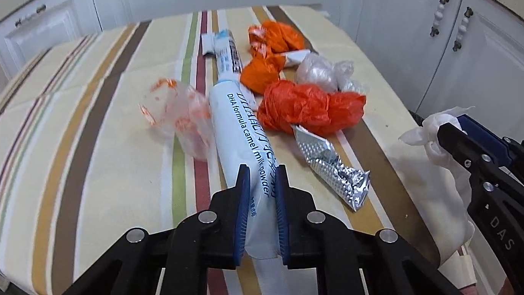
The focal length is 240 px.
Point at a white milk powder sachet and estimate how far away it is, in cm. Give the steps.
Pixel: (241, 143)
Edges: (223, 173), (275, 158)
Size in the image = √((275 − 223)² + (173 − 158)²) = 54 px
True size ≈ 3.3 cm
Depth = focal length × true size ÷ size in the image = 240 × 3.3 ÷ 54 = 14.7 cm
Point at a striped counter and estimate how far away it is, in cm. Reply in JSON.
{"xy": [72, 143], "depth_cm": 20.3}
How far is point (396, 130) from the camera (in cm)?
21.9
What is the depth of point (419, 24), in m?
0.503
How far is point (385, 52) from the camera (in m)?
0.671
